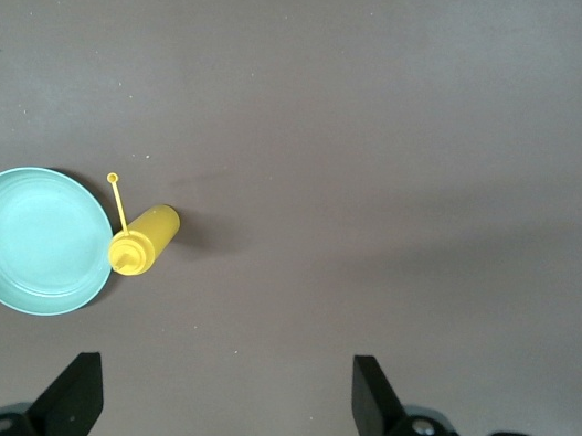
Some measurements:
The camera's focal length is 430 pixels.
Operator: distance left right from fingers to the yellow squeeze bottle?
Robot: 4.2 inches to the left
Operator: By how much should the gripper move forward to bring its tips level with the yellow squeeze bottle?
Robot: ~10.2 inches
